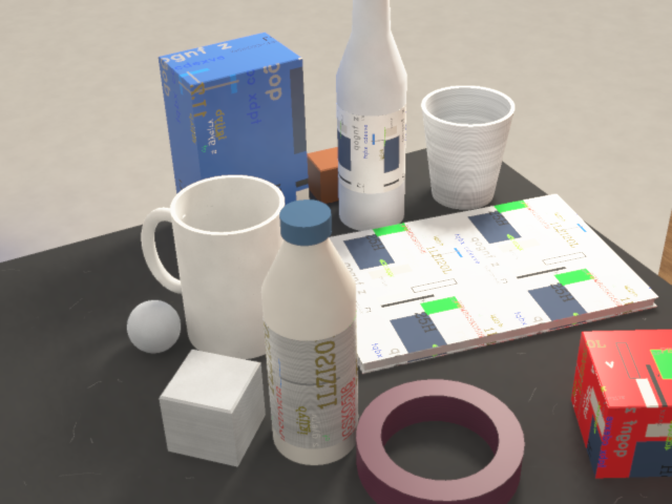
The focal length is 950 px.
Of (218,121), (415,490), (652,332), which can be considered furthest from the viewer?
(218,121)

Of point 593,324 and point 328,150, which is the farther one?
point 328,150

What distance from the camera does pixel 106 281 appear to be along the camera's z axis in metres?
0.804

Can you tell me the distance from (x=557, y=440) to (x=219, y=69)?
15.16 inches

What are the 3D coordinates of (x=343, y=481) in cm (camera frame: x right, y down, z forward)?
(0.5, 14.8, 61.6)

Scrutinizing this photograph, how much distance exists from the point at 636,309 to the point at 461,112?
25.8cm

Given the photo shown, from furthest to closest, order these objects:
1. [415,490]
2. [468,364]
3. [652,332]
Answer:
1. [468,364]
2. [652,332]
3. [415,490]

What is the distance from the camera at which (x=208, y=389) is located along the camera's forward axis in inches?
24.30

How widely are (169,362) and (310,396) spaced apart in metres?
0.164

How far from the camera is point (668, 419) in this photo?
1.914 feet

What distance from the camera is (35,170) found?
284.3cm

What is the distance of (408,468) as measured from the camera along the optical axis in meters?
0.624

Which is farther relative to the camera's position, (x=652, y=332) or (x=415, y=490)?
(x=652, y=332)

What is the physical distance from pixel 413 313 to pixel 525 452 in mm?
153

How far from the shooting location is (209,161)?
2.574ft

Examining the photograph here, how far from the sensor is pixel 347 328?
0.577 meters

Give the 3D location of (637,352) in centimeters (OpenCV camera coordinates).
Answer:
(19.6, 6.5, 61.9)

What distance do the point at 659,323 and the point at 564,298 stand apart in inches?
2.94

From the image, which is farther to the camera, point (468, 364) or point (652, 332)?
point (468, 364)

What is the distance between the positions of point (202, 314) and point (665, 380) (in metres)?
0.323

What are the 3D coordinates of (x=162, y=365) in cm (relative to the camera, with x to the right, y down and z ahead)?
(-13.0, 8.5, 71.4)

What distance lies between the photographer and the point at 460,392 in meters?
0.648

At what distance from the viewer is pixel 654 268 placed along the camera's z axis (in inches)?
92.92
